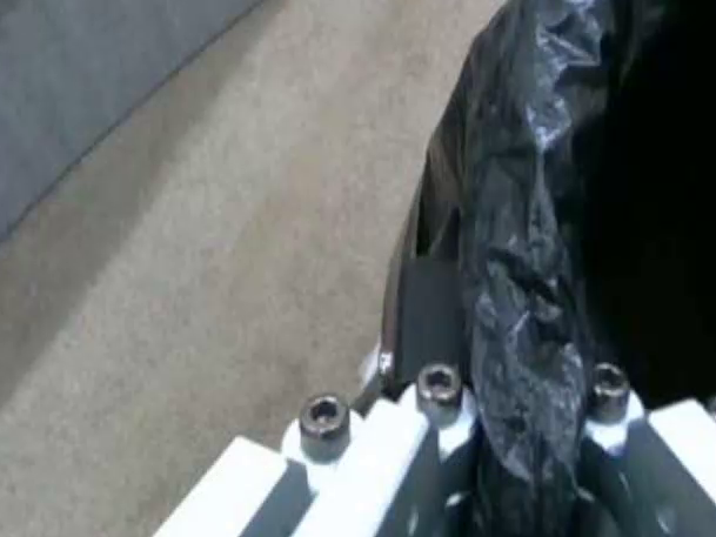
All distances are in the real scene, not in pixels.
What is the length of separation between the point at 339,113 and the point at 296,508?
0.565 meters

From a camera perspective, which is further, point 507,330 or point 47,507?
point 47,507

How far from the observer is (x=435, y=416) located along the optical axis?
9.7cm

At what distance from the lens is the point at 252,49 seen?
686mm

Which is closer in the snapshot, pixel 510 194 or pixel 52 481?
pixel 510 194

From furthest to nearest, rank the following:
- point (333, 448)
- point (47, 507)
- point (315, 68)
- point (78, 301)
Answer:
1. point (315, 68)
2. point (78, 301)
3. point (47, 507)
4. point (333, 448)

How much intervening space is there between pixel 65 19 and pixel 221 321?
0.248 m

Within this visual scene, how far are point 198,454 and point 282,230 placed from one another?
0.568 ft

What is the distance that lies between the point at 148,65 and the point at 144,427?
0.302 metres

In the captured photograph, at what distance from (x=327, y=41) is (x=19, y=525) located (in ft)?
1.518

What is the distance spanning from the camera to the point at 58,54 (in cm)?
55.2

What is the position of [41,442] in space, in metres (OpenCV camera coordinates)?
(-0.244, 0.101, 0.484)

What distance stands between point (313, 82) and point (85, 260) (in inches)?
10.49

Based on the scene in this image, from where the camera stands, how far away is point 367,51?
674 millimetres

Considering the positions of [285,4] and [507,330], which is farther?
[285,4]

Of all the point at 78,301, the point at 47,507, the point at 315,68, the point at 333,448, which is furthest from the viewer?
the point at 315,68

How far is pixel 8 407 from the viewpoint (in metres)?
0.500

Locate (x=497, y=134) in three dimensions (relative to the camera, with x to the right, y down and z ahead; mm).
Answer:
(29, -20, 113)

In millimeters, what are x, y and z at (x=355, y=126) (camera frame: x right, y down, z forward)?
(0, -115, 619)

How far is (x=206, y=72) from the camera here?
0.670m

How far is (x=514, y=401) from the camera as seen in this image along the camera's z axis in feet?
0.309

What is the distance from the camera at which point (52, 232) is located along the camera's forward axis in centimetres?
58.0

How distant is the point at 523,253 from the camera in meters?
0.102
